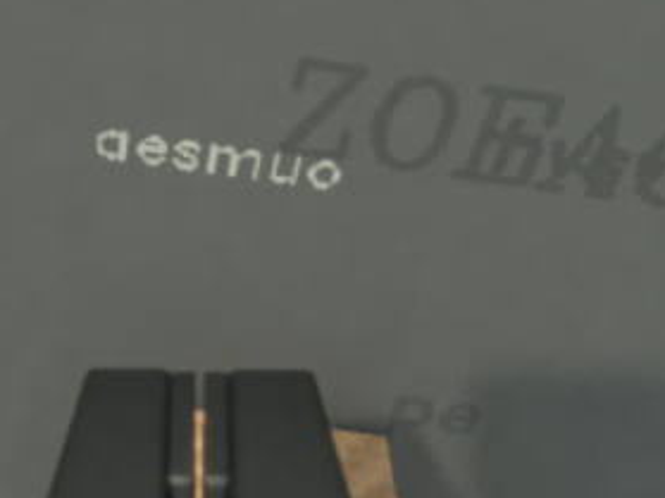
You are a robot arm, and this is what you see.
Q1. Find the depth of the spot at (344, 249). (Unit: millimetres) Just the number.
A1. 144

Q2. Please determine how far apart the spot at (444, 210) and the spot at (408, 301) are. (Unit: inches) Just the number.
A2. 0.7

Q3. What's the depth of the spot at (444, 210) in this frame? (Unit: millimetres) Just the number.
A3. 142

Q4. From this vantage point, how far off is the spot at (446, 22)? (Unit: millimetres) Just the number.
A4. 124

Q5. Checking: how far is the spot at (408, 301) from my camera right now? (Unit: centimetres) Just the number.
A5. 15.1

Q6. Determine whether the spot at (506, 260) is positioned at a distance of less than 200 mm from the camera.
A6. yes

